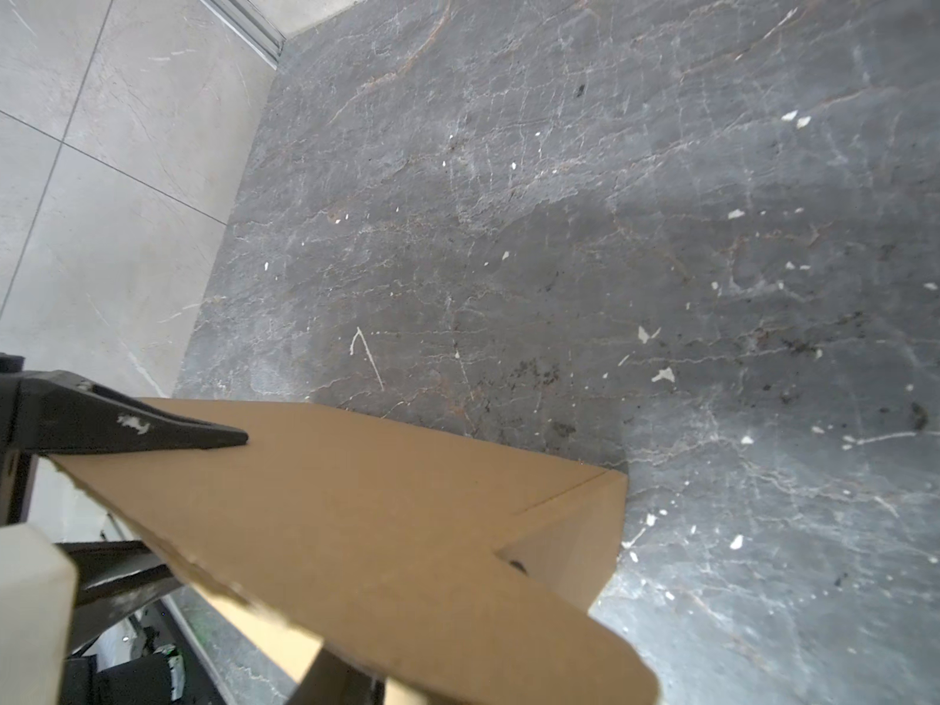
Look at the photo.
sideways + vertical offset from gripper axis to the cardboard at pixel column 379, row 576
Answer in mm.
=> 13 millimetres left, 14 millimetres up
